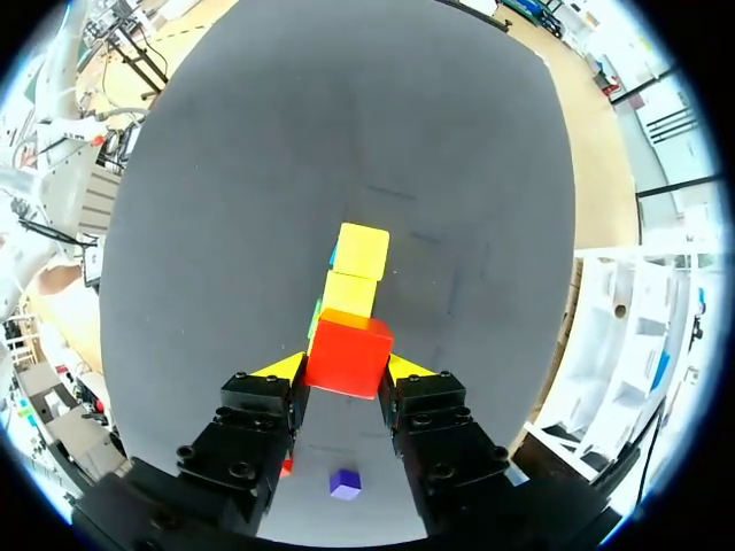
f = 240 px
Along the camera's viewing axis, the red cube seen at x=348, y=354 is 8.9cm out.
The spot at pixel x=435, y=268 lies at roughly 23.7cm from the camera.
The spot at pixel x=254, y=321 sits 22.5cm from the camera.
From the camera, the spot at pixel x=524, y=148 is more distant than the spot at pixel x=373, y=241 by 10.0cm.
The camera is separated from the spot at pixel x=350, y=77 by 22.9cm.
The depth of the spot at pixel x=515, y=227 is 24.3cm.
